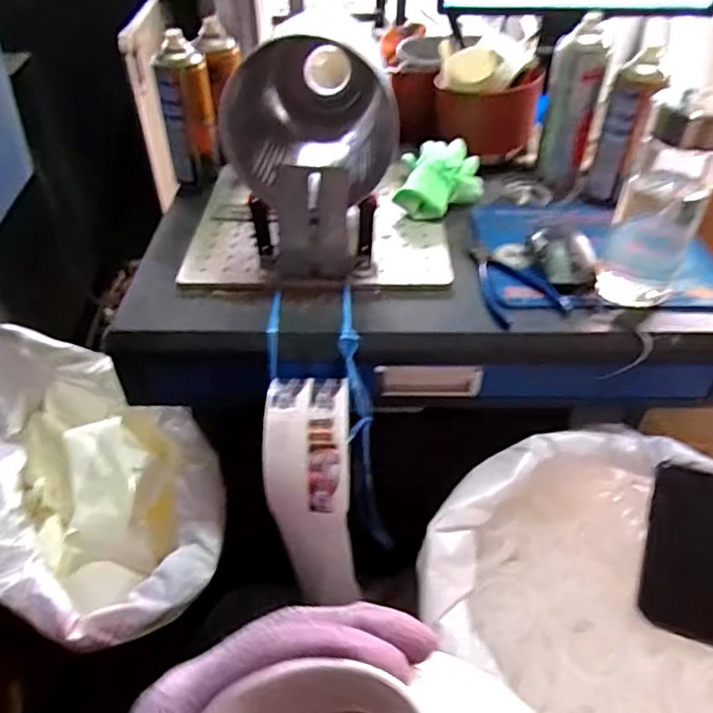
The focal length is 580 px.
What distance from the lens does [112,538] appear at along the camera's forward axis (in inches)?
28.18

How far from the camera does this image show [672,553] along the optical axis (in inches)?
24.20

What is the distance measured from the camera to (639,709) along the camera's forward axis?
0.511m

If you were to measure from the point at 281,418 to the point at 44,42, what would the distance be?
1405 mm

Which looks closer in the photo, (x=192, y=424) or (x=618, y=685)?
(x=618, y=685)

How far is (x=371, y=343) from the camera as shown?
0.575 metres

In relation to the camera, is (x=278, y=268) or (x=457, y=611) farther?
(x=278, y=268)

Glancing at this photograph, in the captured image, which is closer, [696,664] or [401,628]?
[401,628]

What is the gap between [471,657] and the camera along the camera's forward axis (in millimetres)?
531

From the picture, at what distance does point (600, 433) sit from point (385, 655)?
493mm

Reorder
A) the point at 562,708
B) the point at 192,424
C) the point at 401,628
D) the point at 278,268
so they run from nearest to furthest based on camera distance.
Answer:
the point at 401,628
the point at 562,708
the point at 278,268
the point at 192,424

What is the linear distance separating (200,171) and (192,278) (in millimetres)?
205

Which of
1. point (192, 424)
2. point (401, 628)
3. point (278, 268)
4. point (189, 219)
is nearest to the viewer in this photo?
point (401, 628)

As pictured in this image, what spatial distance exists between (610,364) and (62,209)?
1.296m

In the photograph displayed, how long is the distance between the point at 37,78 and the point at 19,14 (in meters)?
0.233

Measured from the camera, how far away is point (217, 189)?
2.502 ft

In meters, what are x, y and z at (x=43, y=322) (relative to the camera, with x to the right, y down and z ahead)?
(-0.752, -0.082, 1.404)

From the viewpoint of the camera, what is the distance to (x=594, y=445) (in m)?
0.618

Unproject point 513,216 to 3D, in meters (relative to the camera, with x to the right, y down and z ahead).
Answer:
(0.198, -0.176, 0.733)

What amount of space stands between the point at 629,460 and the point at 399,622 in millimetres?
481

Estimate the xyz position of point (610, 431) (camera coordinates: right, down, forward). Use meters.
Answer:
(0.271, 0.080, 0.624)

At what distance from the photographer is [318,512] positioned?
522mm

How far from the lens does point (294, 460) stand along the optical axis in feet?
1.672
